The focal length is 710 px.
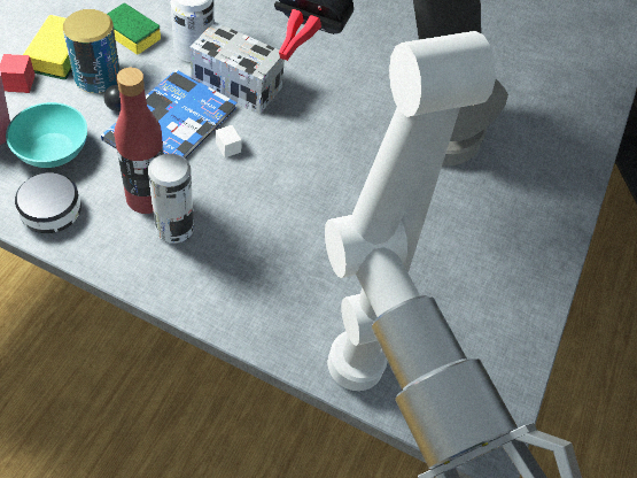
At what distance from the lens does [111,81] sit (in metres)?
1.08

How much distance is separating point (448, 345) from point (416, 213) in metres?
0.12

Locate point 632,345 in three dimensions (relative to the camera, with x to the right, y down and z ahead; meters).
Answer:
(0.737, 0.250, 1.733)

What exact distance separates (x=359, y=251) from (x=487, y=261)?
0.44m

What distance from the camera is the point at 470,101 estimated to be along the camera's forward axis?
0.52 metres

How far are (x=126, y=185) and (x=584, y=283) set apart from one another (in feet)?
4.21

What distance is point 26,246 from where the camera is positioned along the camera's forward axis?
0.93 m

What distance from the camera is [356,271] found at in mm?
620

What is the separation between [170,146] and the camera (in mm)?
1035

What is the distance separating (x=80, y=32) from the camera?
39.72 inches

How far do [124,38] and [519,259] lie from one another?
708 millimetres

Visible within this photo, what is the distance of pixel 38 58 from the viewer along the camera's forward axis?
3.523 ft

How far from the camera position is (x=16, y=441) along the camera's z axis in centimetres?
142.3

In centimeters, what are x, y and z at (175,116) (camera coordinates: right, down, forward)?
(-22.0, -18.8, 106.9)

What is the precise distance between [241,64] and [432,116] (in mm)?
590

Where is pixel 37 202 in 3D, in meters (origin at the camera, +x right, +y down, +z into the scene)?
(-0.379, -0.049, 0.925)

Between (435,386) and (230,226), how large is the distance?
49.9cm

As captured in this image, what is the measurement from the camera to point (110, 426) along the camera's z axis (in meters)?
1.47
